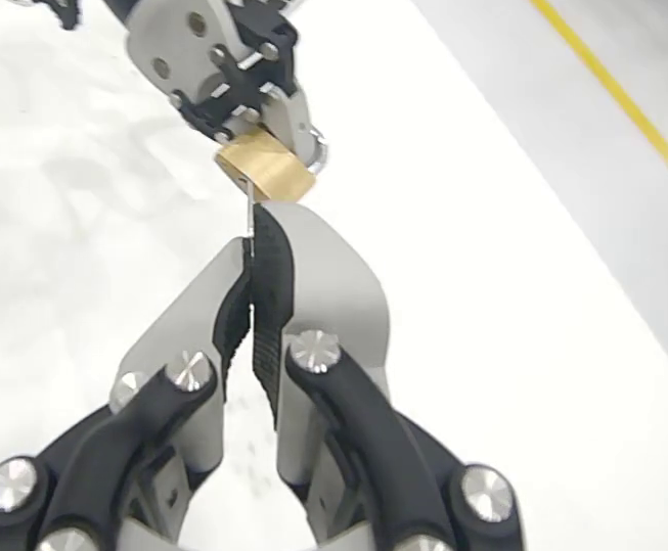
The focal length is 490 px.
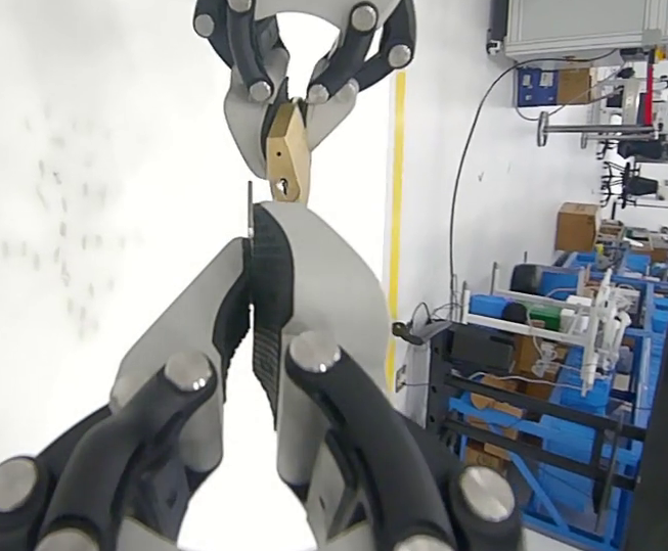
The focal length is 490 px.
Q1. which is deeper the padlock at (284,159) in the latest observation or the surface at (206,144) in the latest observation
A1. surface at (206,144) in the latest observation

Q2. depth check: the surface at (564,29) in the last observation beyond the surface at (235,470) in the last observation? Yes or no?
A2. yes

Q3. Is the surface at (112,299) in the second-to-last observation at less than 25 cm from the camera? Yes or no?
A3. no

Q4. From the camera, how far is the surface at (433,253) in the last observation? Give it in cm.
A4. 281.6

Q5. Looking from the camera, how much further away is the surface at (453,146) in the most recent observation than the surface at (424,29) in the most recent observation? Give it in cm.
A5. 53.6

